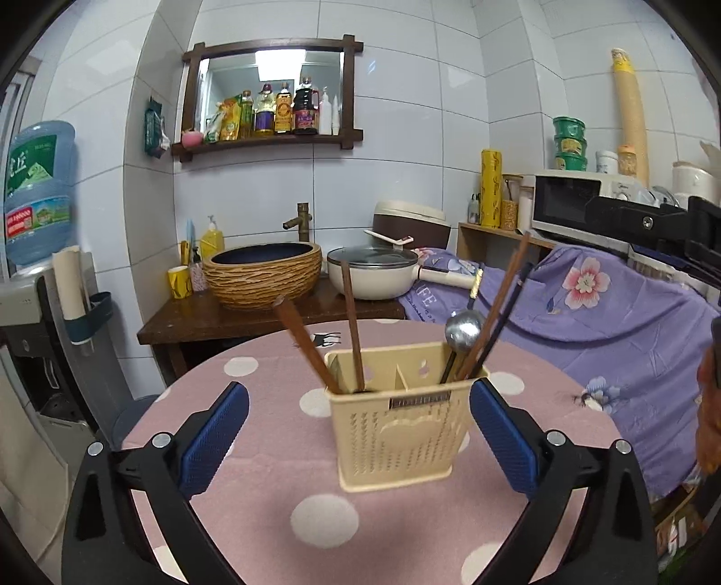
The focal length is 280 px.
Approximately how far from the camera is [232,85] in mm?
798

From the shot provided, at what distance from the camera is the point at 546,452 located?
0.061m

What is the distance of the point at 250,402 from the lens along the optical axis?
0.399m

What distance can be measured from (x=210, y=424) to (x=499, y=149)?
1493 mm

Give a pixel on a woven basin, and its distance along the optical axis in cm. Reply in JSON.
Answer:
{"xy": [264, 275], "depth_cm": 68.1}

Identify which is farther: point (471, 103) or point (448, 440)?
point (471, 103)

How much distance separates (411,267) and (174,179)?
38.95 inches

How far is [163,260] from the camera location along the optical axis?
2.655 feet

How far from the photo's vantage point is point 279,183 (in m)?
0.994

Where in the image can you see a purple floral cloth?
[600,315]

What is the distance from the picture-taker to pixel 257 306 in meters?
0.728

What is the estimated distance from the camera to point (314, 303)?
793 millimetres

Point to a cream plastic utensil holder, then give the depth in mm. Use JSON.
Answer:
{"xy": [399, 430], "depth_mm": 223}

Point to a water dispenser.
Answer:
(38, 252)

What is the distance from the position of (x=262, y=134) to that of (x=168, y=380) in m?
0.934

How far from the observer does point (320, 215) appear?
1087mm

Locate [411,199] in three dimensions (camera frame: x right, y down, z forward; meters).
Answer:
(0.227, -0.462, 1.161)

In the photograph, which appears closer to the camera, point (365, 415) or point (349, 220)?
point (365, 415)

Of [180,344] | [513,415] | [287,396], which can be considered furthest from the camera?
[180,344]

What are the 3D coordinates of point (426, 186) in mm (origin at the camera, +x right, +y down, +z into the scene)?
(302, -532, 1158)

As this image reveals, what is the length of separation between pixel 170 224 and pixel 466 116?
142.9 cm

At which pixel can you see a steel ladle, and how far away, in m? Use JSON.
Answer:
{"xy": [464, 331], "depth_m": 0.258}

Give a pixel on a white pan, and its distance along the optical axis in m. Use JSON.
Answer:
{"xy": [372, 277], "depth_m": 0.748}
